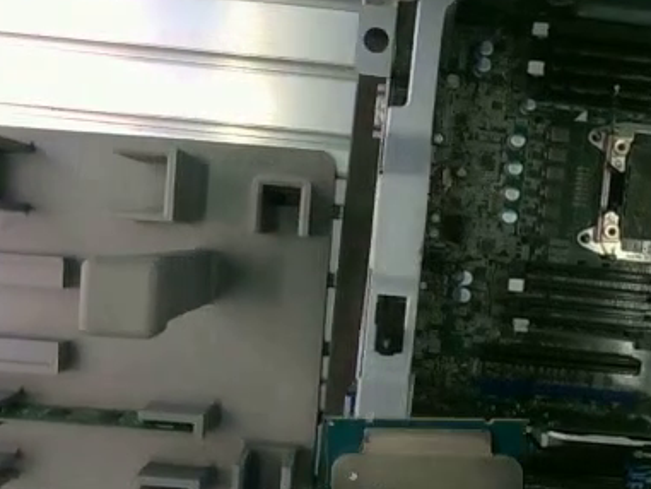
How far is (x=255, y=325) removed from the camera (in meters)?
0.389

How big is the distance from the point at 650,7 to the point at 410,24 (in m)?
0.185

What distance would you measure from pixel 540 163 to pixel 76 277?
269 millimetres

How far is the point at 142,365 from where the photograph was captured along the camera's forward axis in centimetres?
39.4

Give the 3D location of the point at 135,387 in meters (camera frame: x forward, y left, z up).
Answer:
(0.395, 0.108, -0.082)

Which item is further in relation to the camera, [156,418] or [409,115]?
[156,418]

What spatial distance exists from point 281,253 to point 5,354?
0.162 metres

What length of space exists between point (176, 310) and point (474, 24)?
0.732 feet

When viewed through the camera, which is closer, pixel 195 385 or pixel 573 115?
pixel 573 115

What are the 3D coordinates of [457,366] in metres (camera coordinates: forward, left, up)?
(0.373, -0.074, -0.069)

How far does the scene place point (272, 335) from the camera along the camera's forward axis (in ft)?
1.276

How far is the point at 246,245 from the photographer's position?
0.388 metres

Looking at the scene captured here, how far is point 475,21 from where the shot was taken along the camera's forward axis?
0.370 meters

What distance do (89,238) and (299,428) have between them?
0.160 m

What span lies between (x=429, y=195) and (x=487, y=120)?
0.053 m

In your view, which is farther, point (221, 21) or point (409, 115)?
point (221, 21)

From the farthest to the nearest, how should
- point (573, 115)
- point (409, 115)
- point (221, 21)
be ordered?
point (221, 21) → point (573, 115) → point (409, 115)

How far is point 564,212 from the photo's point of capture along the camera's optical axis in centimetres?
36.7

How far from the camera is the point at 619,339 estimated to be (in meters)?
0.366

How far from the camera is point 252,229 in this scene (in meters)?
0.352

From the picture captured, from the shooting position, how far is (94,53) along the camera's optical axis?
15.59 inches

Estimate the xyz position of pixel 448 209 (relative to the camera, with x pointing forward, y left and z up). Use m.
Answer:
(0.372, -0.069, 0.019)

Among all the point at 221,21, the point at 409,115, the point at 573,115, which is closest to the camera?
the point at 409,115
